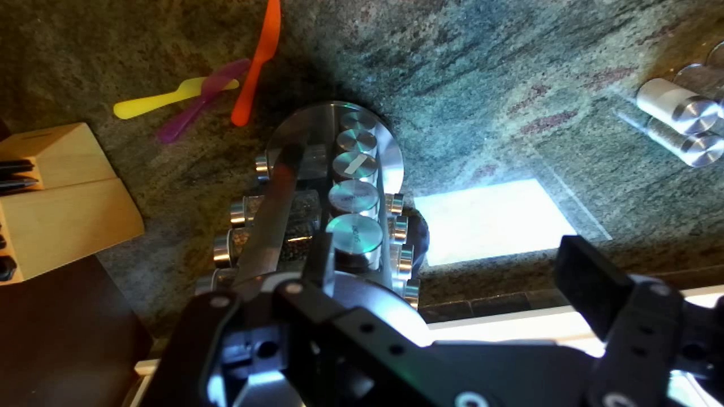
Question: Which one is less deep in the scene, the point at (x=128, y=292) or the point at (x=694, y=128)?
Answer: point at (x=694, y=128)

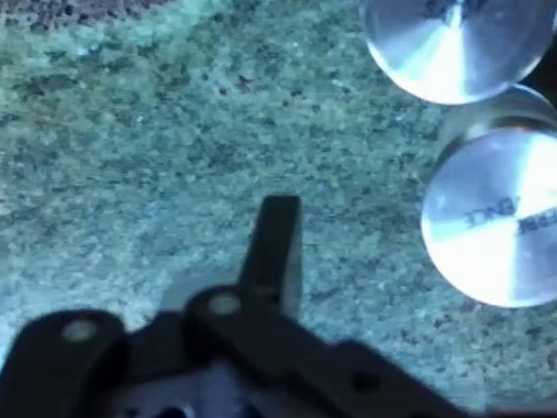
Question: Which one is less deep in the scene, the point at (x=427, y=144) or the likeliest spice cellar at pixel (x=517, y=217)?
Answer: likeliest spice cellar at pixel (x=517, y=217)

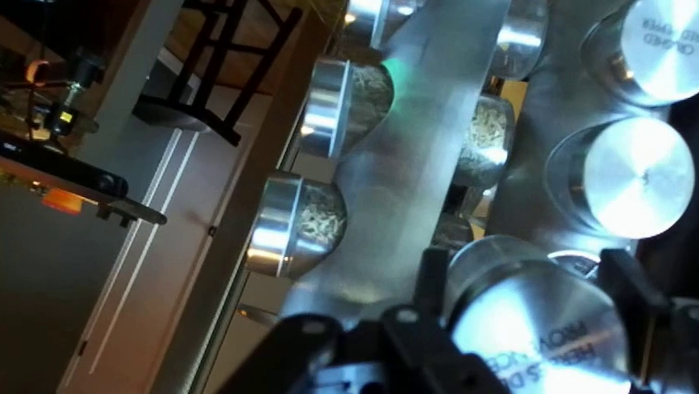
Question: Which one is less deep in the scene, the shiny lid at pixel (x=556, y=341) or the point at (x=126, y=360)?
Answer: shiny lid at pixel (x=556, y=341)

